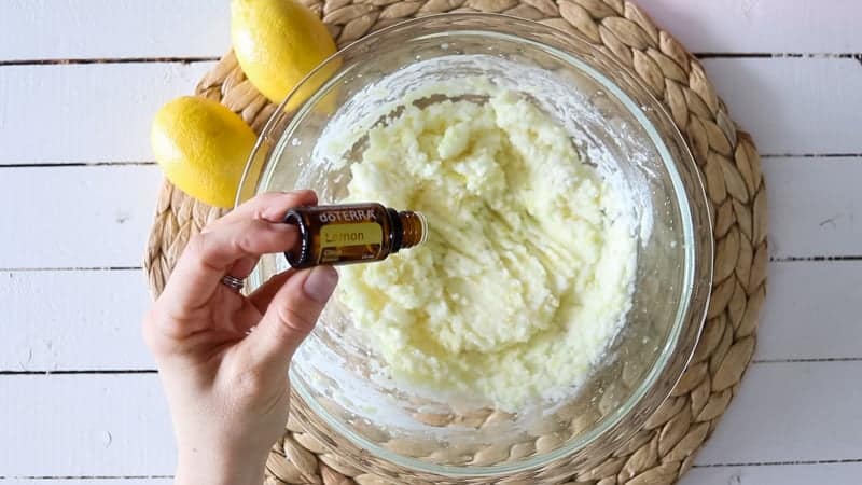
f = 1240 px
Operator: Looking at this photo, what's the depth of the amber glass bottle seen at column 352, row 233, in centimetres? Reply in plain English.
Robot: Relative to the camera, the amber glass bottle seen at column 352, row 233 sits at a depth of 54.0 cm.
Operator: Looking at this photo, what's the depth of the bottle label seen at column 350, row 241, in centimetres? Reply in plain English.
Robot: Relative to the camera, the bottle label seen at column 350, row 241 sits at a depth of 54.0 cm.
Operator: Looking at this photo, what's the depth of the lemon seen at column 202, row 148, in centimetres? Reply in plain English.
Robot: Relative to the camera, the lemon seen at column 202, row 148 sits at a depth of 67.1 cm.
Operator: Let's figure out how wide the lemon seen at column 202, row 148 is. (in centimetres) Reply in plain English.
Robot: The lemon seen at column 202, row 148 is approximately 6.5 cm in width.
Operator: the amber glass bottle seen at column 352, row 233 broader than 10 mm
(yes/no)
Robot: Yes.
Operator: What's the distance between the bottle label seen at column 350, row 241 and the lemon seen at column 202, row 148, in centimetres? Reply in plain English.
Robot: The segment joining the bottle label seen at column 350, row 241 and the lemon seen at column 202, row 148 has a length of 16.6 cm.
